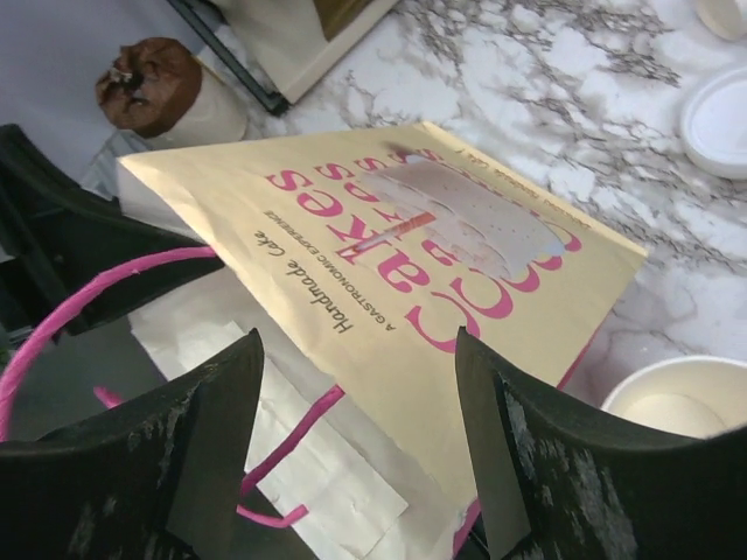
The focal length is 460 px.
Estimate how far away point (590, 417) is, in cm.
7.9
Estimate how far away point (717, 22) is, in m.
0.384
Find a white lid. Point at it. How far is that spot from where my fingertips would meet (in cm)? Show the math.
Where the fingertips would meet: pixel (357, 343), depth ≈ 14.9 cm
White lid: pixel (714, 111), depth ≈ 36.6 cm
Forward = object depth - fingertip depth = 36.6 - 14.9 = 21.7 cm
Right of the fingertips ≈ 27.9 cm
Down from the fingertips ≈ -15.8 cm
Distance = √(forward² + right² + down²) = √(21.7² + 27.9² + (-15.8)²) = 38.7 cm
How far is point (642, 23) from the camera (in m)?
0.421
